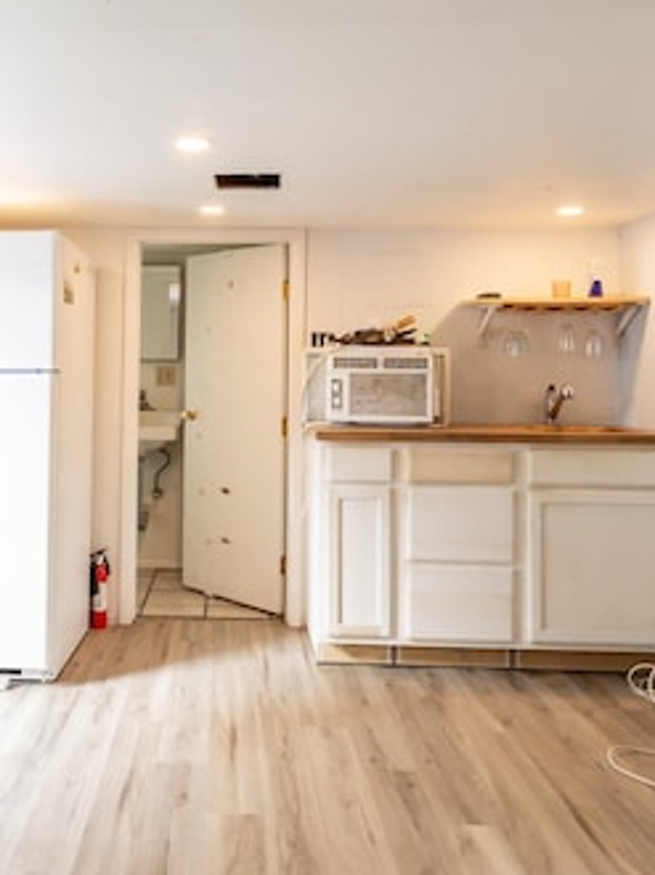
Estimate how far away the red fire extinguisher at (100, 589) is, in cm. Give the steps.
Edges: (99, 549), (99, 629)
Actual size: about 38.7 cm
Apparent size = 629 - 549 = 80 px
Focal length: about 740 px
Depth = focal length * actual size / apparent size = 740 * 38.7 / 80 = 358.0 cm
